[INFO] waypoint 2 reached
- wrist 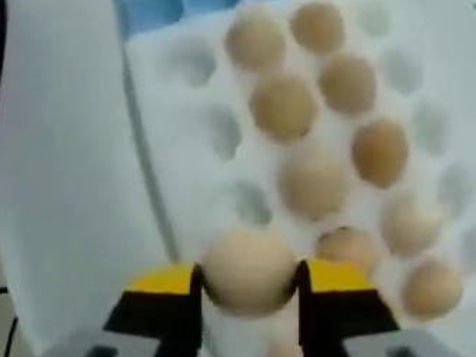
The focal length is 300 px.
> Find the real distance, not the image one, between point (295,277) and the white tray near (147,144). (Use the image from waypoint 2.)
Approximately 0.128 m.
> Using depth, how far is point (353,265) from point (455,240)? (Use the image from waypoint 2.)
Approximately 0.096 m.
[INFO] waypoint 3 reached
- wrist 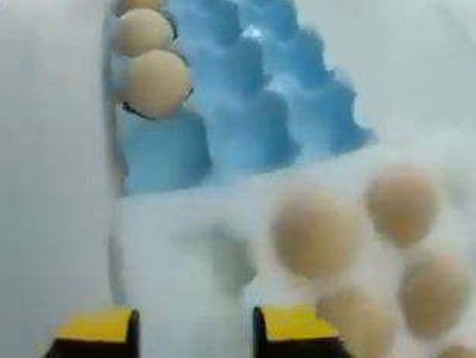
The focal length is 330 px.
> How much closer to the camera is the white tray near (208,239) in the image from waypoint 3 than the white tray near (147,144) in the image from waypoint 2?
0.043 m.
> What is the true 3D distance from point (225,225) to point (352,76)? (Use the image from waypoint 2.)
Approximately 0.126 m.
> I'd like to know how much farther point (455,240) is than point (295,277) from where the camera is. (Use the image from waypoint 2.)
Approximately 0.071 m.
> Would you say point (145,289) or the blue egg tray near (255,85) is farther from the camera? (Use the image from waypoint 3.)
The blue egg tray near (255,85).
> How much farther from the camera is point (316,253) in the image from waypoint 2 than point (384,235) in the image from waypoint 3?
0.028 m.
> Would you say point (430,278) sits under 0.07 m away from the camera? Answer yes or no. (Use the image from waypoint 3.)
No.
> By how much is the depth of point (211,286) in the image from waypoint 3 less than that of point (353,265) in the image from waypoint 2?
0.026 m.
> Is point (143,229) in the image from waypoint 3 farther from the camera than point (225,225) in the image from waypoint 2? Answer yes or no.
No.
